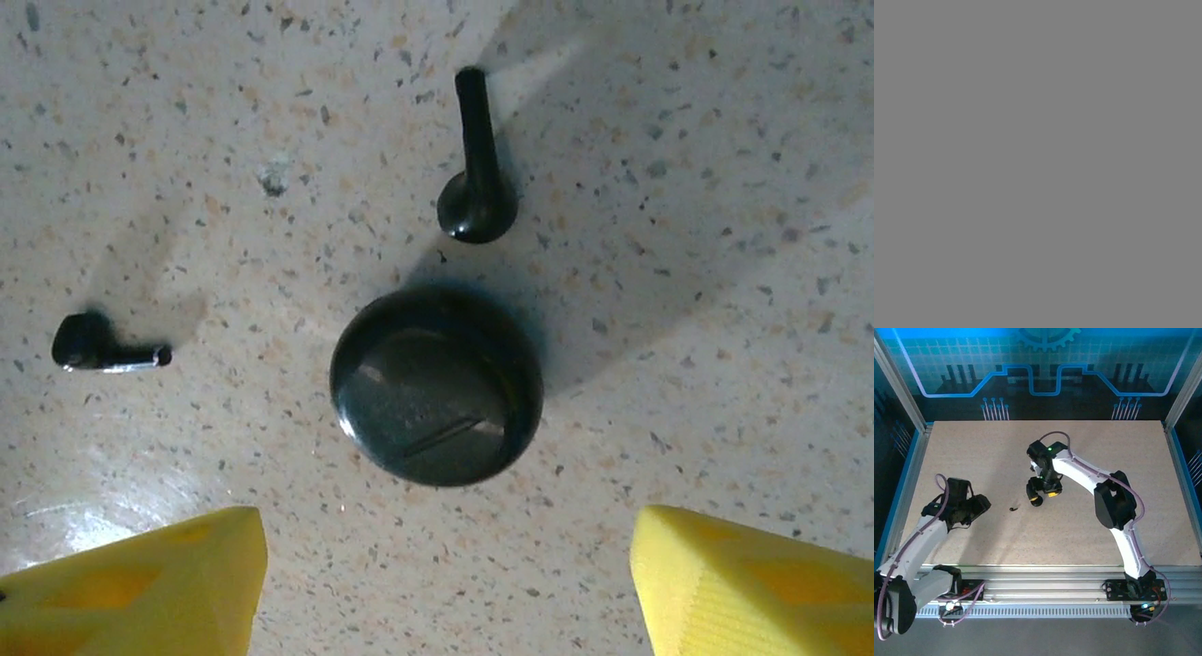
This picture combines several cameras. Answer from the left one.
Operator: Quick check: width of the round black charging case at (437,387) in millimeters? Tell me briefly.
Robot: Roughly 47 mm.
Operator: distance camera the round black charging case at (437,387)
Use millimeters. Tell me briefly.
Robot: About 116 mm.
